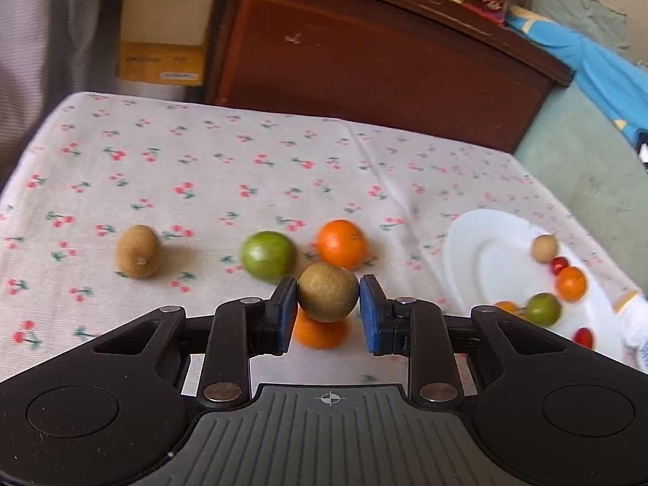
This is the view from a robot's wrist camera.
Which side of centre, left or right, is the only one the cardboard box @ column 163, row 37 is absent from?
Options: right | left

right

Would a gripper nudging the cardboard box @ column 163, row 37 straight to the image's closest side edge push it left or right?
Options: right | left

left

